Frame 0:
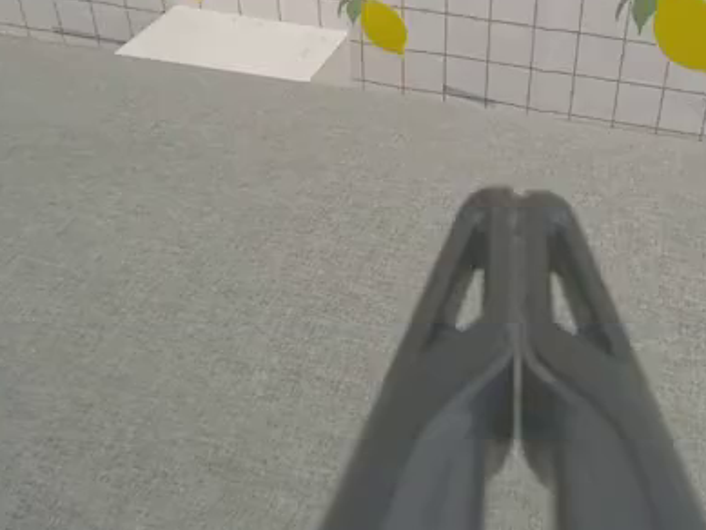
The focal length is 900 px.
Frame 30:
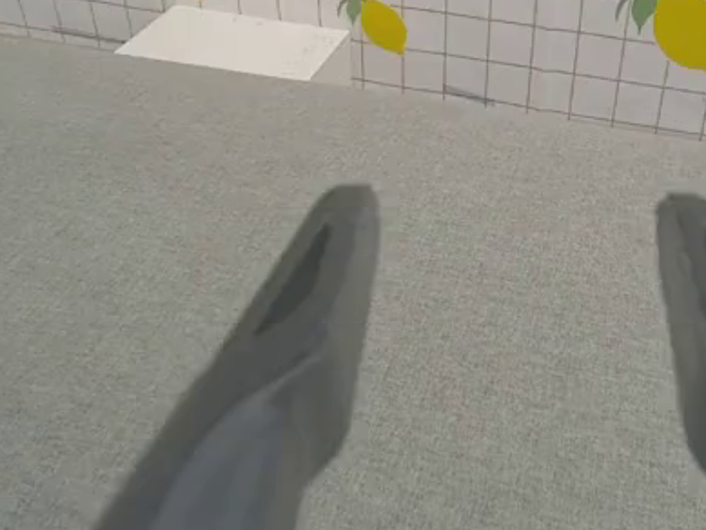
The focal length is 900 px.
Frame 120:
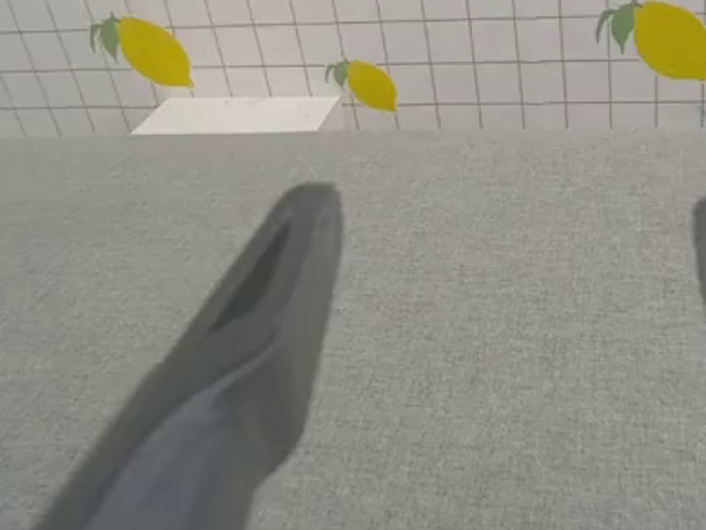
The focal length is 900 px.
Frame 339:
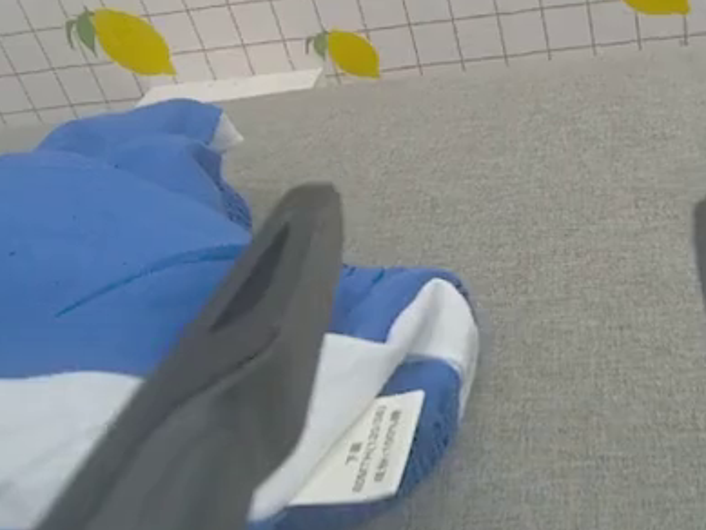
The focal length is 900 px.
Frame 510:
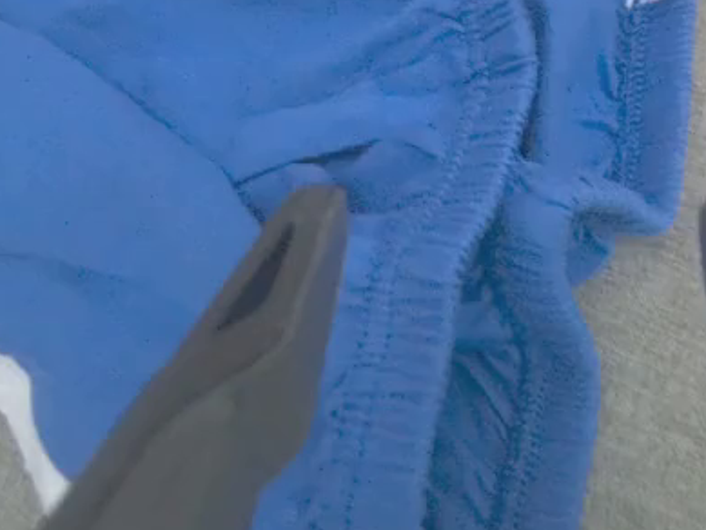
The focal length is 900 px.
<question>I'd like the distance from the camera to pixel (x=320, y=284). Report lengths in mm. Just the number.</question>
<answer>98</answer>
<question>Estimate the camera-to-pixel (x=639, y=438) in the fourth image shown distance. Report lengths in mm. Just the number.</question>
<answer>231</answer>
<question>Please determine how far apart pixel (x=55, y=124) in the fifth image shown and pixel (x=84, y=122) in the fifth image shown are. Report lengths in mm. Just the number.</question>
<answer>6</answer>
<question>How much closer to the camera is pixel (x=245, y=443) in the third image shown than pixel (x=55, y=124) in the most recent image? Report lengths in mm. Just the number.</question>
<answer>110</answer>
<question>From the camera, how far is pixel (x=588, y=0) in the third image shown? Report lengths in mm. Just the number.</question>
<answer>866</answer>
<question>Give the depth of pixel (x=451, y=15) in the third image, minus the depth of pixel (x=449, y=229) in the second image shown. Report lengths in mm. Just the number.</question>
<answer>556</answer>
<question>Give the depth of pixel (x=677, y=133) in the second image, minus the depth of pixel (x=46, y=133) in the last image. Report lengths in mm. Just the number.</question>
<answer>728</answer>
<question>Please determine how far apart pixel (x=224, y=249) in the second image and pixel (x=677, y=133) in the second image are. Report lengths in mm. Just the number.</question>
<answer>702</answer>
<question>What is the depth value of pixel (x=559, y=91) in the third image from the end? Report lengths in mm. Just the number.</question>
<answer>939</answer>
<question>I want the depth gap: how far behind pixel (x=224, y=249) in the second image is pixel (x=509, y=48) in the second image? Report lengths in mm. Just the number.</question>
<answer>583</answer>
